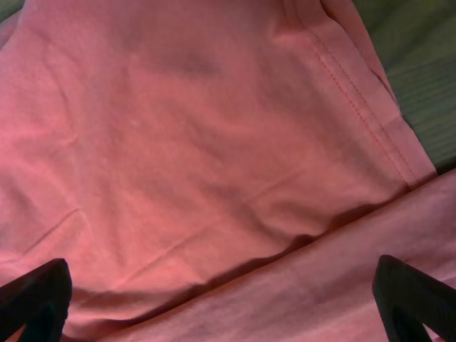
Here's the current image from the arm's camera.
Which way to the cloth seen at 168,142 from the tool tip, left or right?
left
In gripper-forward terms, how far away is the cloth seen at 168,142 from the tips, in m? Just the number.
0.111
